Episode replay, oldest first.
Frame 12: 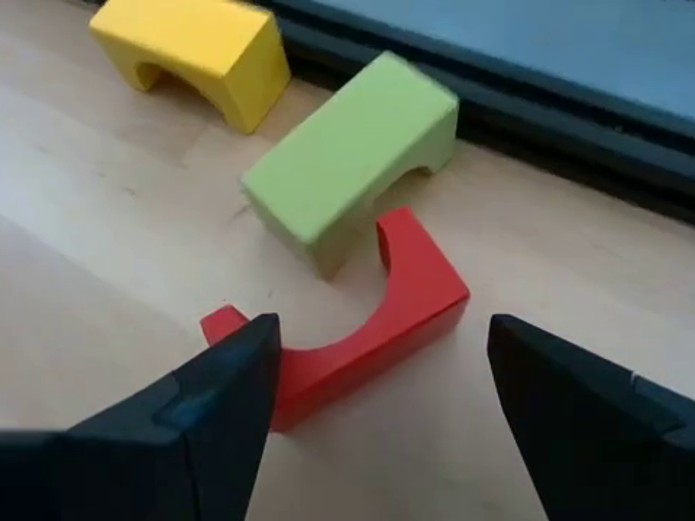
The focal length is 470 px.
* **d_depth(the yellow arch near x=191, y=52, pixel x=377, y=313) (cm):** 3.4
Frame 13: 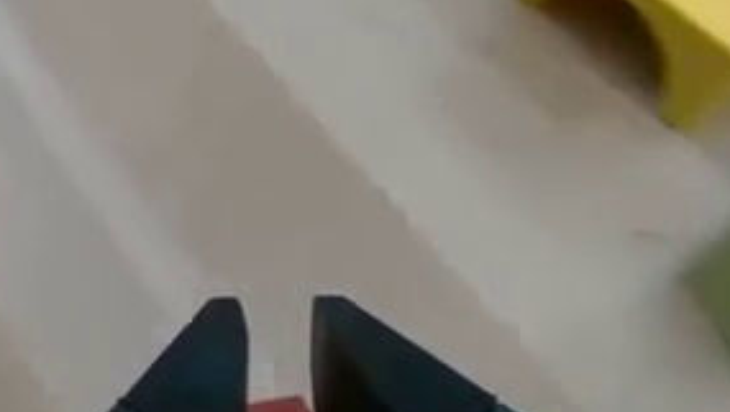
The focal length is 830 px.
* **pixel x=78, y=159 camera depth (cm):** 20.1
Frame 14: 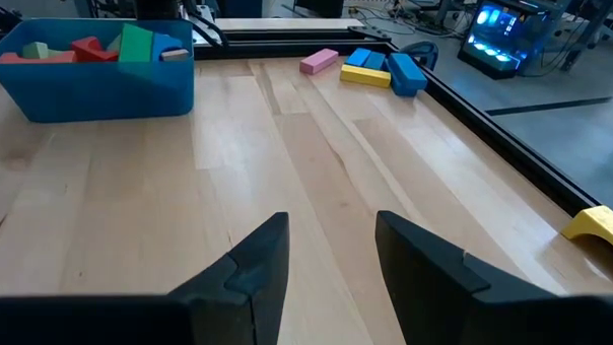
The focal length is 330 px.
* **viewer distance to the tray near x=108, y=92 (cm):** 32.7
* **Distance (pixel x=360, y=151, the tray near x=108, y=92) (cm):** 26.9
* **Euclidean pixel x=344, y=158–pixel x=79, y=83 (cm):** 27.3
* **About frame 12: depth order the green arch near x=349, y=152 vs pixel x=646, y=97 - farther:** pixel x=646, y=97
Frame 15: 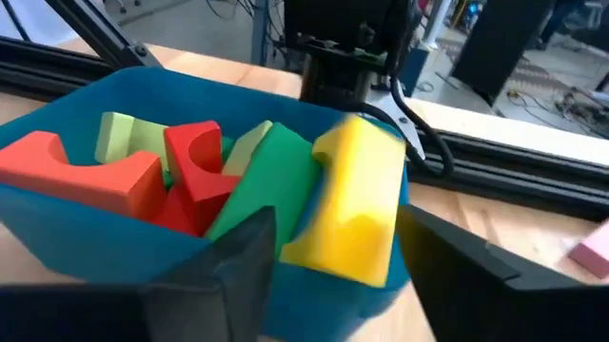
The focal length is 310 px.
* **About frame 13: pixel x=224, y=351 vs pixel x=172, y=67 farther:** pixel x=172, y=67
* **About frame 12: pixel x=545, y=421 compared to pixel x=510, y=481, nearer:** pixel x=545, y=421
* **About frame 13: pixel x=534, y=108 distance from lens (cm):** 22.4
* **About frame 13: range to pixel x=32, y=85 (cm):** 21.0
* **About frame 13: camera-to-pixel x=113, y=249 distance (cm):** 19.2
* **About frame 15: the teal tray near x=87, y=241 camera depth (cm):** 12.3
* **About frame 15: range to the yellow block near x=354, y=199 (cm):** 10.1
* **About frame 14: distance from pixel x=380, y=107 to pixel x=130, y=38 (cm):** 30.2
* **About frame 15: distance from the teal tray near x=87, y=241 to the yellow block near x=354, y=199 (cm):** 10.8
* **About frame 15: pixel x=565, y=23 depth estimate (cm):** 372.8
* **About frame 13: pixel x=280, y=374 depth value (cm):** 18.3
